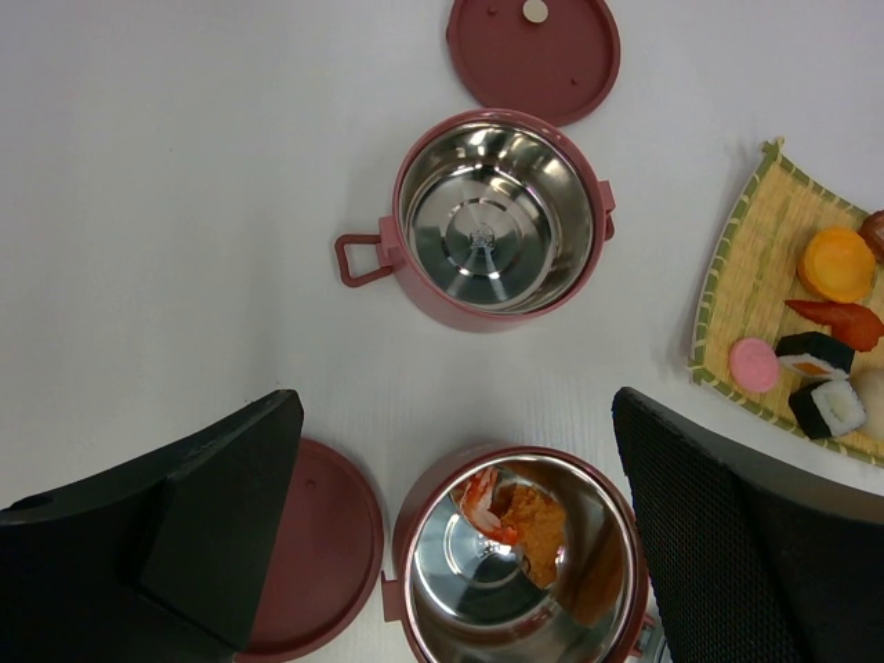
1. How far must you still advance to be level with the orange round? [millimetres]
241 millimeters
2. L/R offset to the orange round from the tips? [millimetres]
312 millimeters to the right
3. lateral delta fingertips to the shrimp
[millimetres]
15 millimeters to the right
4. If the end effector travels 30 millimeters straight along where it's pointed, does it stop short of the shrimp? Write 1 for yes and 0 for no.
1
